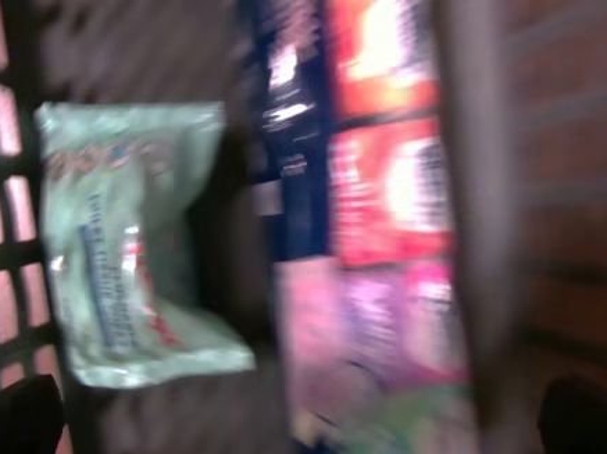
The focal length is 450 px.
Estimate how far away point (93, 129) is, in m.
0.187
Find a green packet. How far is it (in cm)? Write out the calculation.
Location: (129, 153)
Edges: (124, 106), (158, 381)
Span in pixels = sqrt((158 - 124)^2 + (381 - 106)^2) = 277 px
Real span ≈ 11.9 cm
Depth = focal length * real span / span in pixels = 450 * 11.9 / 277 = 19.3 cm
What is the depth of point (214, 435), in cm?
23.2
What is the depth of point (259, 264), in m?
0.231
